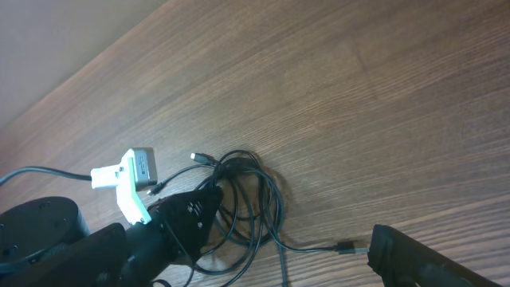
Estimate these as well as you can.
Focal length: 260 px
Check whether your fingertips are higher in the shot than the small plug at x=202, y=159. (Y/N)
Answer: N
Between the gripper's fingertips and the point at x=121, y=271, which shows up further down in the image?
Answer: the point at x=121, y=271
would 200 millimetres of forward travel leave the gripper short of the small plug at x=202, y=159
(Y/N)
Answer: Y
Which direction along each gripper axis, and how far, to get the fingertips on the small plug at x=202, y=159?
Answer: left 73 millimetres, down 104 millimetres, forward 256 millimetres
